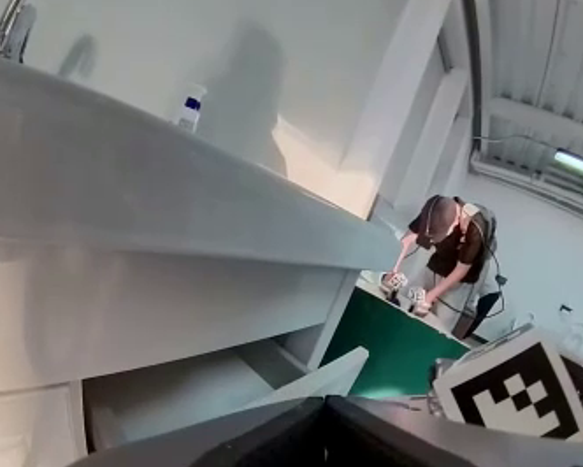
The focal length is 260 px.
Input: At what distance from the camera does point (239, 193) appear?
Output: 132 millimetres from the camera.
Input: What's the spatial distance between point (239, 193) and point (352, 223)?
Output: Looks like 125 millimetres.
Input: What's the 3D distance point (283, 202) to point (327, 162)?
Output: Best guess: 1118 millimetres.
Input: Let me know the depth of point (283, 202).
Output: Maybe 157 millimetres.
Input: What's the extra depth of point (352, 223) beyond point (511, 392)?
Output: Roughly 152 millimetres farther from the camera.
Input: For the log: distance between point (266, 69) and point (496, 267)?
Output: Roughly 3606 millimetres.
